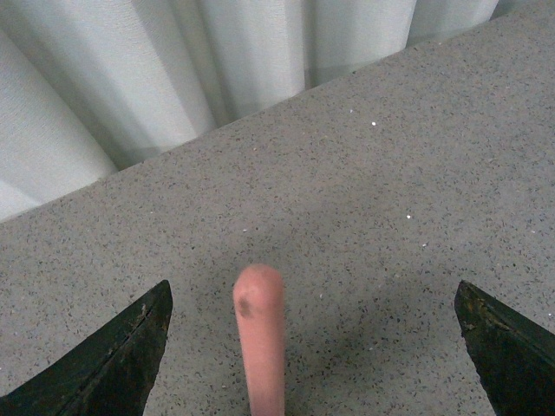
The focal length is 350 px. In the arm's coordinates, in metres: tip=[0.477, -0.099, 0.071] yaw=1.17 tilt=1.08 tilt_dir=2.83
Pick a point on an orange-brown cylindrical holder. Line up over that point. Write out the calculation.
Orange-brown cylindrical holder: pixel (258, 286)
Where the gripper would land: (323, 367)
Offset right in the picture ≈ -0.004 m
Offset up in the picture ≈ -0.016 m (as if seen from straight overhead; perspective puts the point's pixel above the landing spot)
Picture right, in the arm's axes = (cos(yaw), sin(yaw)) = (cos(1.17), sin(1.17)) = (0.390, 0.921)
Picture up, in the arm's axes = (-sin(yaw), cos(yaw)) = (-0.921, 0.390)
Move = offset right × picture right + offset up × picture up = -0.004 × (0.390, 0.921) + (-0.016) × (-0.921, 0.390) = (0.013, -0.010) m
Target = tip + move = (0.477, -0.099) + (0.013, -0.010) = (0.490, -0.109) m
Length of the move = √(0.013² + (-0.010)²) = 0.016 m
Lined up to begin with (within 0.02 m)? 0.016 < 0.02, so yes
